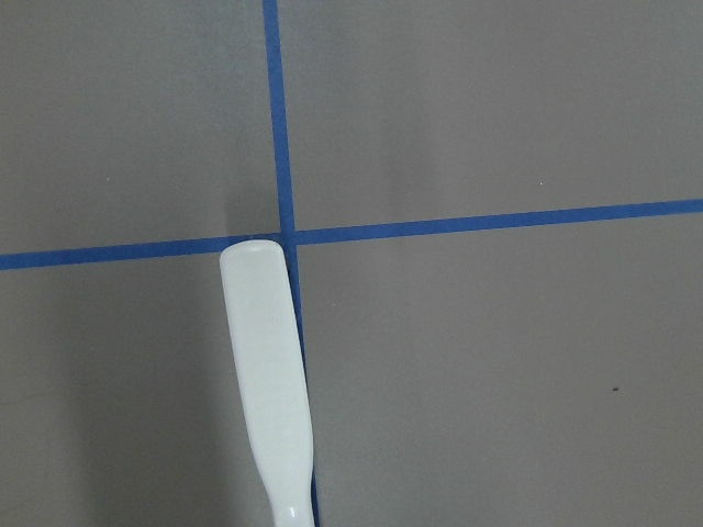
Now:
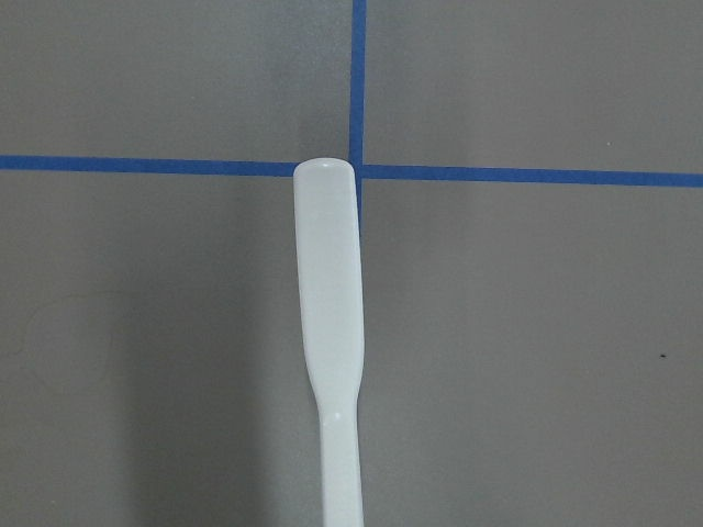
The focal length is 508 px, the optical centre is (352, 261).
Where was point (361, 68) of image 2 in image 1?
[284, 132]
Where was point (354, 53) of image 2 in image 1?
[275, 116]
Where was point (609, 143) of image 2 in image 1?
[542, 183]
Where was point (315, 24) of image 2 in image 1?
[231, 90]
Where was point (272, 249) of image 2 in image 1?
[211, 329]
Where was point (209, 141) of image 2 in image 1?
[131, 223]
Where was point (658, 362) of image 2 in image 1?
[612, 397]
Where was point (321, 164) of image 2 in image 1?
[248, 248]
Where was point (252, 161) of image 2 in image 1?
[179, 240]
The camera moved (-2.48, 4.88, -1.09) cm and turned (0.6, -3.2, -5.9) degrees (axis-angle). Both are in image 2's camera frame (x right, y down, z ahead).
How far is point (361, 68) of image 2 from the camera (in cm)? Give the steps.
In image 1: (284, 132)
Lens distortion: small
With the camera's turn undone = (284, 132) rotated by (-0.6, 3.2, 5.9) degrees = (326, 133)
Parallax in y = 133 - 68 = 65 px
Pixels from centre = 133 - 261 = -128 px
Depth = (focal length * move down - pixels from centre * move ahead) / parallax = (508 * 4.88 - (-128) * (-1.09)) / 65 = (2479.04 - 139.52) / 65 = 2339.52 / 65 = 36.0 cm
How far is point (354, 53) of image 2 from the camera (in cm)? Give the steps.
In image 1: (275, 116)
Lens distortion: small
With the camera's turn undone = (275, 116) rotated by (-0.6, 3.2, 5.9) degrees = (319, 117)
Parallax in y = 117 - 53 = 64 px
Pixels from centre = 117 - 261 = -144 px
Depth = (focal length * move down - pixels from centre * move ahead) / parallax = (508 * 4.88 - (-144) * (-1.09)) / 64 = (2479.04 - 156.96) / 64 = 2322.08 / 64 = 36.3 cm
